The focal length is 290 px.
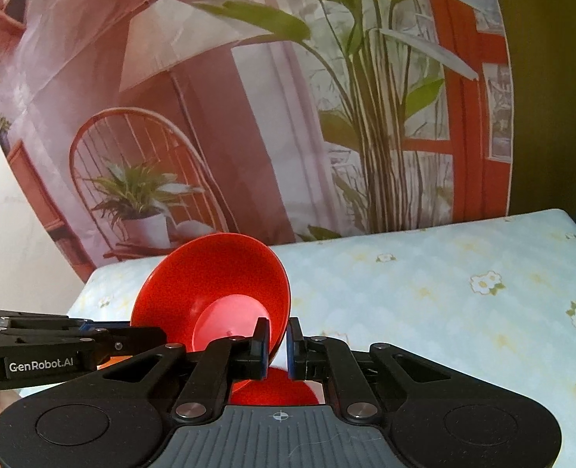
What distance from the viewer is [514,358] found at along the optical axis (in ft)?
0.635

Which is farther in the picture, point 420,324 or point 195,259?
point 420,324

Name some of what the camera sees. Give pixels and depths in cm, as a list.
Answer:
- chair [143, 171]: 51.0 cm

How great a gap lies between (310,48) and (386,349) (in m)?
0.375

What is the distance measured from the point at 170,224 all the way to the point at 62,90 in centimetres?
39.7

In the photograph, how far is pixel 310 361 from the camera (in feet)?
0.302

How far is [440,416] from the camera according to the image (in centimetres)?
4.7

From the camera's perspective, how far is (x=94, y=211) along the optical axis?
61.5 cm

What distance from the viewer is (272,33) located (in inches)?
12.75

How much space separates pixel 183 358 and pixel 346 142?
38.4 centimetres

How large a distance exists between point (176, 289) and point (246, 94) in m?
0.317

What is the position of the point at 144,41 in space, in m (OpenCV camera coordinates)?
(-0.223, -0.313, 0.347)

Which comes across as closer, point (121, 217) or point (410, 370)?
point (410, 370)

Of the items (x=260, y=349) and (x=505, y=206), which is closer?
(x=260, y=349)

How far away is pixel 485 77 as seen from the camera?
28.2 centimetres

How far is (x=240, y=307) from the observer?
0.620 ft

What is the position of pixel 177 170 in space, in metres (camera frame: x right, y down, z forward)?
(-0.199, -0.118, 0.494)

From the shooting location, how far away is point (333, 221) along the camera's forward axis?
0.493 m
